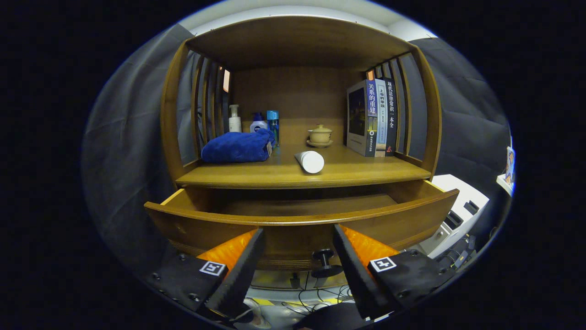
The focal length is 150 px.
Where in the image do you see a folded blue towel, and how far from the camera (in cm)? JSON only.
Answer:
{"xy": [237, 146], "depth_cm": 32.1}

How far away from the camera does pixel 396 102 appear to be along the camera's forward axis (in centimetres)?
31.7

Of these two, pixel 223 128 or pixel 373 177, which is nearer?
pixel 373 177

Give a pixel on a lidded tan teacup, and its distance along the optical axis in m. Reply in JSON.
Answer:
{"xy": [320, 134], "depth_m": 0.464}

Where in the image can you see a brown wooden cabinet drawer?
[302,215]

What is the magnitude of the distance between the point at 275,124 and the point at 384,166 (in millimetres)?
367

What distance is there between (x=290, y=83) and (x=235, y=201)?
504mm

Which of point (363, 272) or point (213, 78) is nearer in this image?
point (363, 272)

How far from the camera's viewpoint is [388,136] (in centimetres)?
35.7

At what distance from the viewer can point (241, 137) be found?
14.78 inches

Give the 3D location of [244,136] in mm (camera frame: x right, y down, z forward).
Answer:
(-143, -108, 382)

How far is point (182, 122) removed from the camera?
732 mm

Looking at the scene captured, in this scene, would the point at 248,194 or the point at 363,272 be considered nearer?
the point at 363,272

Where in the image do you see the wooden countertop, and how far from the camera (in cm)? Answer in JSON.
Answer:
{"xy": [357, 172], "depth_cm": 26.6}

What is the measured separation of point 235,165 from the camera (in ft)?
1.041

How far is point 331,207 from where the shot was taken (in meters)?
0.351

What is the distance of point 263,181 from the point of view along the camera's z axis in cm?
23.8

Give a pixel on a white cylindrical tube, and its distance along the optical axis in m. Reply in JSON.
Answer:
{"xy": [310, 161], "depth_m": 0.247}

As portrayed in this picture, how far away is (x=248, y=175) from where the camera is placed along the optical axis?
265 millimetres

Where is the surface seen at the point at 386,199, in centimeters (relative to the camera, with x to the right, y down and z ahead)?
(25.9, 9.4, 37.5)

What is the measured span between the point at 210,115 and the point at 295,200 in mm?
375

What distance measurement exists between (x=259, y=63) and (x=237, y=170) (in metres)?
0.457
